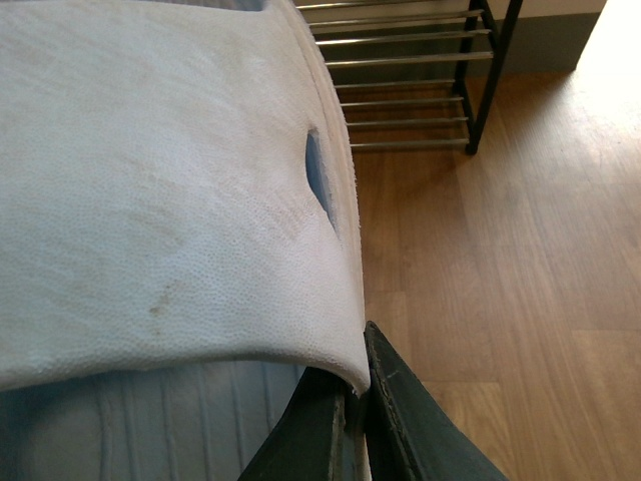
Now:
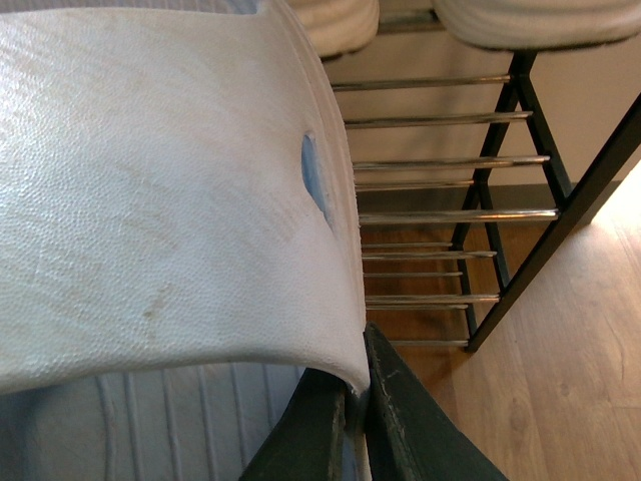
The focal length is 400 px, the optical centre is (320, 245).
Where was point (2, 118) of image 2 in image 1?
moved
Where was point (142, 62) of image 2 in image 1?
moved
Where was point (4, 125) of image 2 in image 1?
moved
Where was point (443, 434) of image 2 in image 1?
on the gripper
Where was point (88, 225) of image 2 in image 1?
moved
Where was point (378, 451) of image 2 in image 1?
on the gripper
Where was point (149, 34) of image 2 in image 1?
moved
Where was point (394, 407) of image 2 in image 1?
on the gripper
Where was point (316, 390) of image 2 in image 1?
on the gripper
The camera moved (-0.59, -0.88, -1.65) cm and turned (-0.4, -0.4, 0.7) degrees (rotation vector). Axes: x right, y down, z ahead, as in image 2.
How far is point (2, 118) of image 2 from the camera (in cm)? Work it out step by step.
Same point in image 1: it moved, so can't triangulate
Depth ≈ 6.0 cm
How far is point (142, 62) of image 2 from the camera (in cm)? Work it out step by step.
Same point in image 1: it moved, so can't triangulate
Depth ≈ 7.0 cm
